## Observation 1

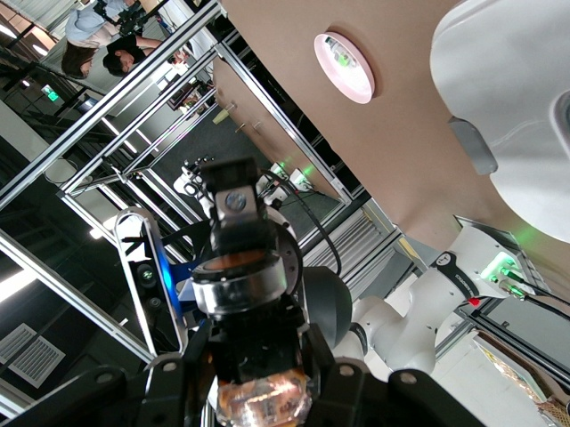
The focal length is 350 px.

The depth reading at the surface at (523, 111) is 25.1cm.
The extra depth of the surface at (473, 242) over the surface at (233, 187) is 64.0cm.
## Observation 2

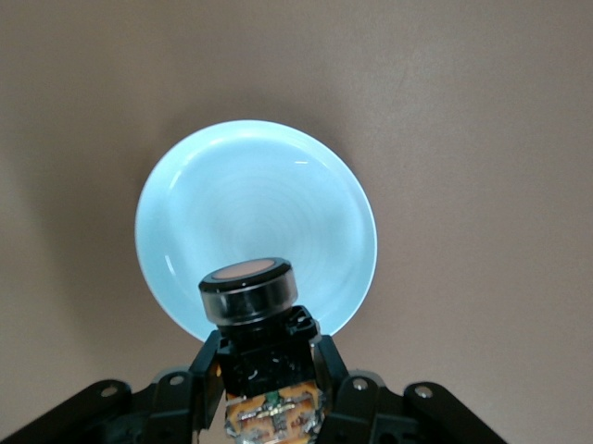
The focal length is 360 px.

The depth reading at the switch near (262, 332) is 13.2cm.
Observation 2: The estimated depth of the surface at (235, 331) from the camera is 13.1cm.
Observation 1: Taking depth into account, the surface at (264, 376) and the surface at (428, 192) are 91.6cm apart.
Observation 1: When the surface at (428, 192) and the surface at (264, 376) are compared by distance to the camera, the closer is the surface at (264, 376).
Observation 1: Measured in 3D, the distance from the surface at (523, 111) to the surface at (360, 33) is 47.2cm.
